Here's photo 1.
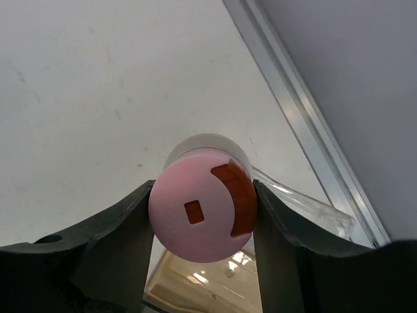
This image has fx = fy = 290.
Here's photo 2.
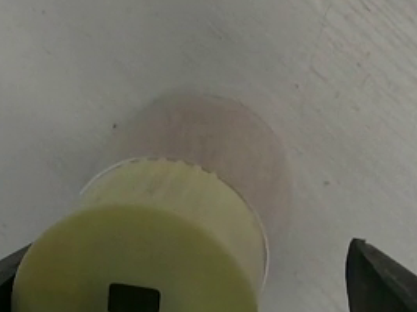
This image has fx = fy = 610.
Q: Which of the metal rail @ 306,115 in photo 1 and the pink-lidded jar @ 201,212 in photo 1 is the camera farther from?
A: The metal rail
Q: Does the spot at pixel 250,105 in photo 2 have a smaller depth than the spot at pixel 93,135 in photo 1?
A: Yep
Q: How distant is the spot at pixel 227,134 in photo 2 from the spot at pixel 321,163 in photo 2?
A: Approx. 0.033 meters
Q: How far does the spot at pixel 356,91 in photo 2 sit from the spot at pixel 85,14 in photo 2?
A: Approx. 0.094 meters
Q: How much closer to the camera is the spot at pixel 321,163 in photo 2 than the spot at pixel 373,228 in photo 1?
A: 0.163 meters
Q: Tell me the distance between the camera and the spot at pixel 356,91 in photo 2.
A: Approx. 0.202 meters
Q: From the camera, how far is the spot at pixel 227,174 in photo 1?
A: Approx. 0.121 meters
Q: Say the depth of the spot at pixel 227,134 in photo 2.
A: Approx. 0.210 meters
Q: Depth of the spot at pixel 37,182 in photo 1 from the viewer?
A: Approx. 0.355 meters
